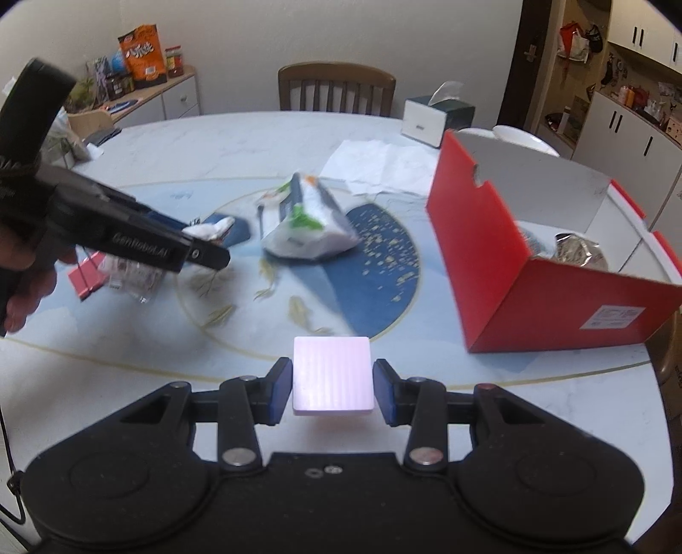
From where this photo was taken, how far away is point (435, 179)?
33.6 centimeters
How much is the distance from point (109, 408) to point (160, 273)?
13.8 centimeters
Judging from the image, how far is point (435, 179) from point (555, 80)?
303.7 centimeters
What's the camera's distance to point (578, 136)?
176.7 centimeters
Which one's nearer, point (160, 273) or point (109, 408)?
Point (109, 408)
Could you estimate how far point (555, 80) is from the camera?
187.7 centimeters
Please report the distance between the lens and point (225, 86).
106.3 centimeters
